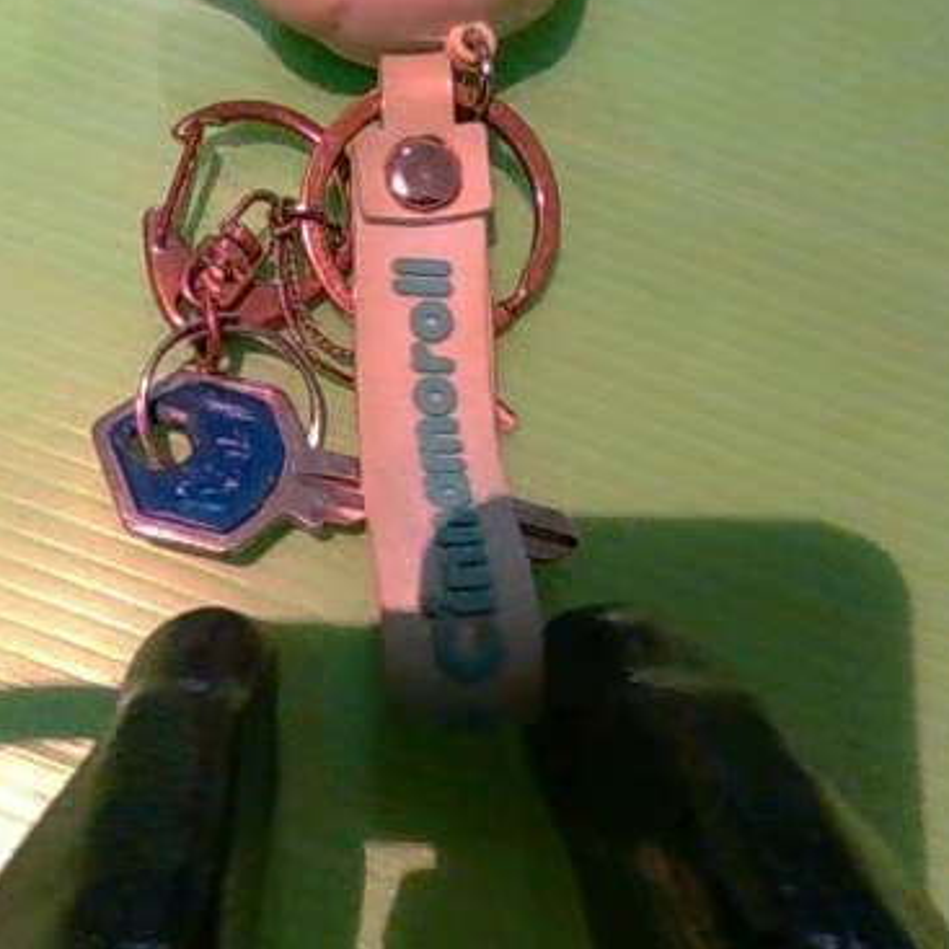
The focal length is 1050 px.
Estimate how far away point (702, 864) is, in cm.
6.7
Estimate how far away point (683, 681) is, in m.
0.087
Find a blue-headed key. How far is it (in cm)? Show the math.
Location: (252, 482)
Endpoints: (207, 375), (248, 549)
Size in pixels = sqrt((248 - 207)**2 + (549 - 375)**2) = 179 px
Real size ~ 1.9 cm
Depth = focal length * real size / size in pixels = 1050 * 1.9 / 179 = 11.1 cm
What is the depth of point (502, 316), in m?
0.112
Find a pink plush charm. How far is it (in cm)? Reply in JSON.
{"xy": [365, 19], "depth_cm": 10.7}
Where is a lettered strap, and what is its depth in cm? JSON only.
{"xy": [453, 567], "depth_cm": 10.0}
